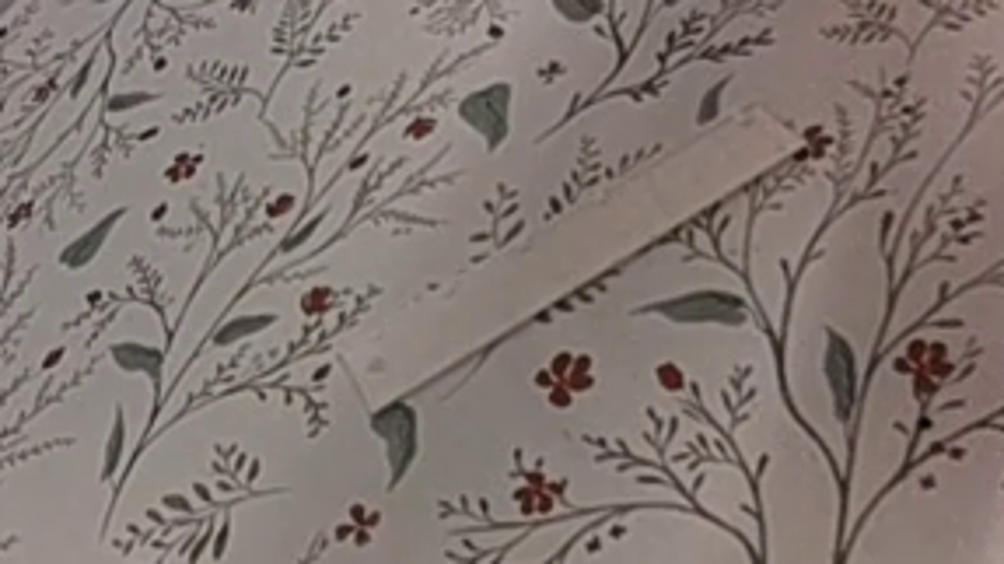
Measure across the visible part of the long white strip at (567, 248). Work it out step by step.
Actual size ≈ 14.8 cm
Edge pixels: (353, 377), (776, 123)
Size in the image = √((776 − 353)² + (377 − 123)²) = 493 px
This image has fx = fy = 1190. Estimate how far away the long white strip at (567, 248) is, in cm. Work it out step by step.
Depth = focal length × actual size / size in the image = 1190 × 14.8 / 493 = 35.7 cm
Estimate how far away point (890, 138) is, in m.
0.329
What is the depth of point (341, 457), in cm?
33.3
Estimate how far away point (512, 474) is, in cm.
30.8
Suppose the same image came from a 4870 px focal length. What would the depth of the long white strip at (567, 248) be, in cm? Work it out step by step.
Depth = focal length × actual size / size in the image = 4870 × 14.8 / 493 = 146.2 cm
